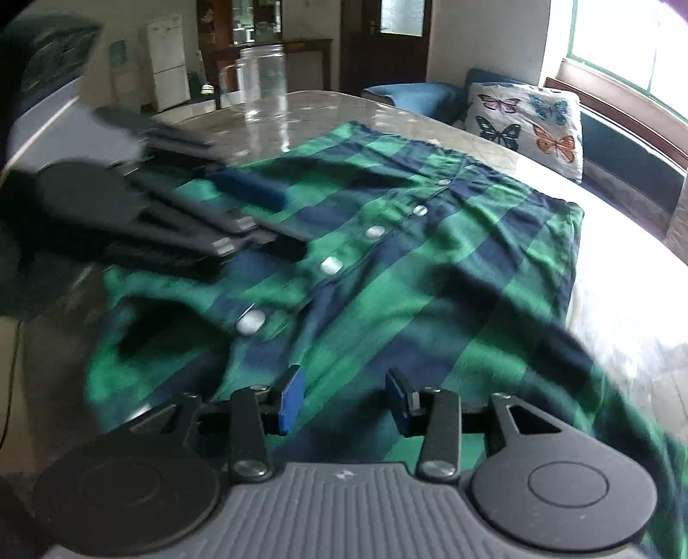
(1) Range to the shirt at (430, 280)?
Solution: About 23.8 centimeters.
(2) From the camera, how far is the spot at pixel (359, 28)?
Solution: About 202.8 centimeters.
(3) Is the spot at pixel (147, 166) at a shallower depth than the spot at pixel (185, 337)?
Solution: Yes.
